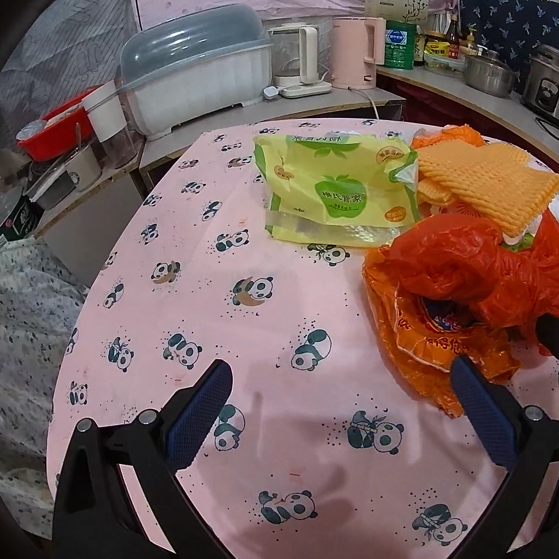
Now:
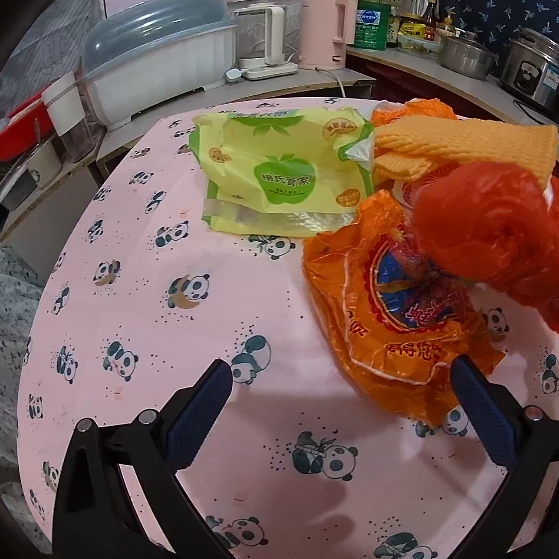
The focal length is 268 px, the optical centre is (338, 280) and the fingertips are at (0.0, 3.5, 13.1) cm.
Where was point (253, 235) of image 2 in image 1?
[312, 244]
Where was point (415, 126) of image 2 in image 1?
[450, 154]
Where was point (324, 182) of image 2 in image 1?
[374, 200]
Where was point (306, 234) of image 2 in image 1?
[360, 244]
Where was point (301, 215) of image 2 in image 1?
[356, 228]
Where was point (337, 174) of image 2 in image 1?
[386, 193]
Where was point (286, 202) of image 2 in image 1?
[343, 216]
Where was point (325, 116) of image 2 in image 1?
[377, 144]
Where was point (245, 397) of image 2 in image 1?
[306, 383]
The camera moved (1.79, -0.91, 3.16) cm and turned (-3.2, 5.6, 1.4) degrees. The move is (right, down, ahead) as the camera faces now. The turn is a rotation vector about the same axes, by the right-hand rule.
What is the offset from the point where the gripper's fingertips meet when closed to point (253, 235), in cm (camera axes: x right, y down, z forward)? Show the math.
In image 1: (312, 244)
Lens distortion: too large to triangulate
Depth by eye ≈ 19.8 cm
Right of the camera ≈ -6.6 cm
Down from the camera ≈ -3.5 cm
Offset = (right, down, depth) - fingertips = (-6.6, -3.5, 19.8) - (0.0, 3.5, 13.1) = (-6.6, -7.0, 6.7) cm
Would closing now pinch that exact spot? no
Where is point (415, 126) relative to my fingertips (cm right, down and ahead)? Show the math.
In image 1: (450, 154)
Lens distortion: noticeable, but triangulation still works here
Corrected for the turn = (450, 154) rotated by (3.2, -5.6, -1.4) degrees = (420, 138)
Disparity in y = 138 - 126 = 12 px
Pixels from centre = 138 - 280 = -142 px
Depth = (focal length × move down - pixels from centre × move ahead) / disparity = (268 × (-0.91) - (-142) × 3.16) / 12 = (-243.88 - (-448.72)) / 12 = 204.84 / 12 = 17.1 cm
Right of the camera ≈ 5.7 cm
Down from the camera ≈ -11.5 cm
Offset = (right, down, depth) - fingertips = (5.7, -11.5, 17.1) - (0.0, 3.5, 13.1) = (5.7, -15.0, 4.0) cm
Would closing now pinch that exact spot? no
